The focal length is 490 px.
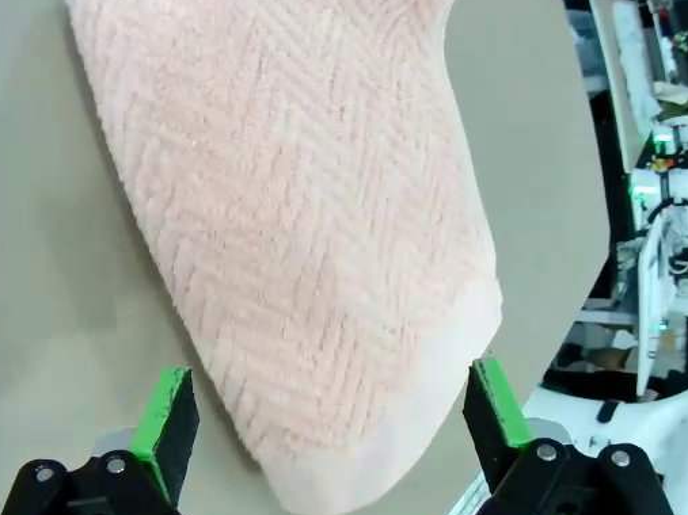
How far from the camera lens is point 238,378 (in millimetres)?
181

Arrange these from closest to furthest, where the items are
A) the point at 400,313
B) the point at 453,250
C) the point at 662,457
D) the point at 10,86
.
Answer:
the point at 10,86 < the point at 400,313 < the point at 453,250 < the point at 662,457

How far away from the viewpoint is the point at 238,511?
0.224 meters

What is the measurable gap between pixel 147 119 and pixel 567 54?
2.038 ft

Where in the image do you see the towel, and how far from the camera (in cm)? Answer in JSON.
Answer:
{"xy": [293, 175], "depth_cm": 17.6}

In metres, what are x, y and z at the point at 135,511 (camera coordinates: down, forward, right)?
(0.050, 0.081, -0.040)

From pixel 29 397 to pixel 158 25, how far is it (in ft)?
0.472

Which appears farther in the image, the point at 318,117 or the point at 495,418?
the point at 318,117

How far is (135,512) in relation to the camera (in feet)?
0.265

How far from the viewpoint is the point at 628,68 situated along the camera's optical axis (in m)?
1.519

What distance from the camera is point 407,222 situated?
219mm

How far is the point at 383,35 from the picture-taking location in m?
0.200

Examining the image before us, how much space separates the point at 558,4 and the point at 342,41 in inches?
22.38

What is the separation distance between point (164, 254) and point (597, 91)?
1599mm

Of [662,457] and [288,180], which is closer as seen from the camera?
[288,180]

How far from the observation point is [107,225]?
17.9 centimetres

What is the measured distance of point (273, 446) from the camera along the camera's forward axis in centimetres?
18.8

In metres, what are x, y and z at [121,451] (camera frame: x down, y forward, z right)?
(0.045, 0.098, -0.050)
